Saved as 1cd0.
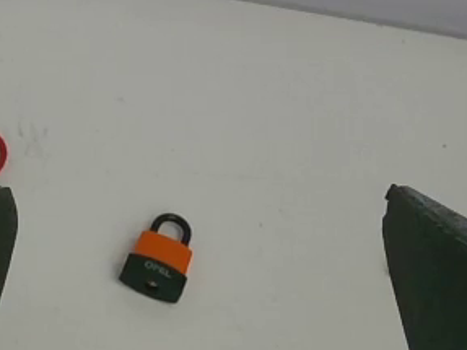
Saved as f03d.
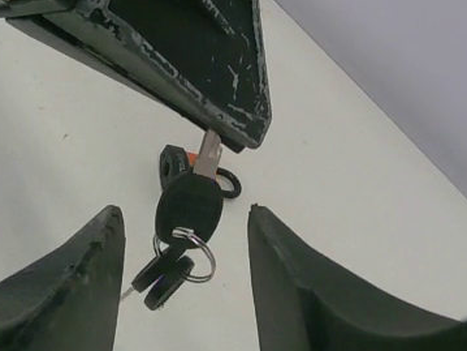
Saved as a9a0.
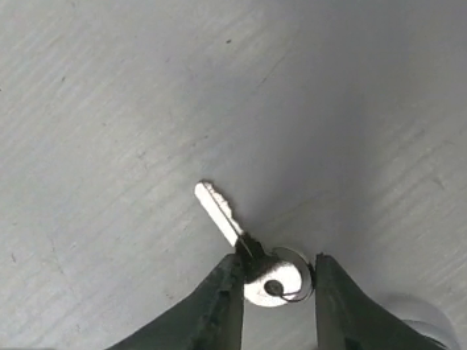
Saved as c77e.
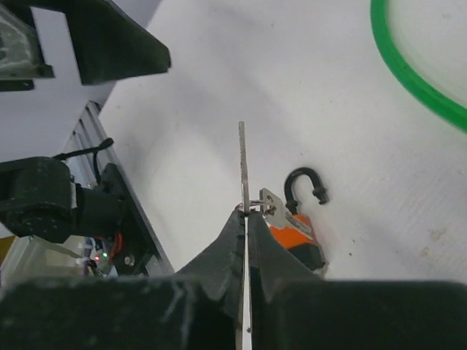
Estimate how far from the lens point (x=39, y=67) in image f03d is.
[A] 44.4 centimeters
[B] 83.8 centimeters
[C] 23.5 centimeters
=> [A]
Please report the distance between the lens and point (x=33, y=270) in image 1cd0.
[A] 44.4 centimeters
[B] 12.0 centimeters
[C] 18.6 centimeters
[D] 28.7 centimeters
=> [A]
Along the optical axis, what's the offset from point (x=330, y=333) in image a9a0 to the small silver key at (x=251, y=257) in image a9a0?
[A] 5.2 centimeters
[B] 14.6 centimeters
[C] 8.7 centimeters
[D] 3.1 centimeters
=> [A]
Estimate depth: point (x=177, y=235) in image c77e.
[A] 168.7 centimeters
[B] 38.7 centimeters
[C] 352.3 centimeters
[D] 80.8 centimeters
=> [B]
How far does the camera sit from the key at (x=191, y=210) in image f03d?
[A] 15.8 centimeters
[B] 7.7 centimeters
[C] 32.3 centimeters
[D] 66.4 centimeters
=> [A]
